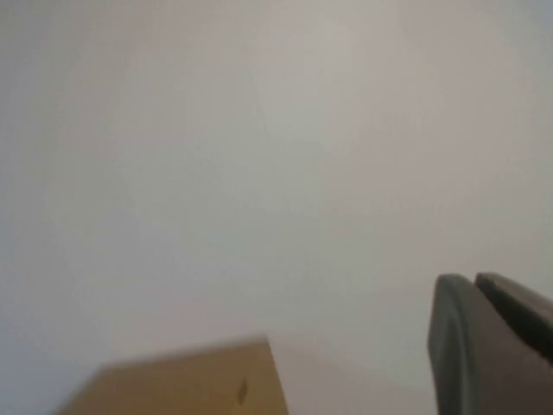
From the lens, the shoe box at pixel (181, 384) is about 68.3 centimeters away.
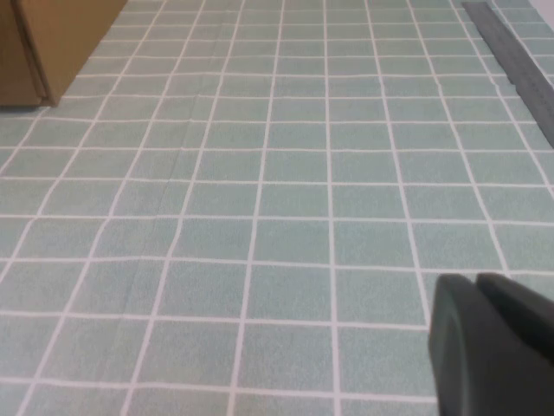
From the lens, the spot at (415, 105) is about 46.4 centimeters away.
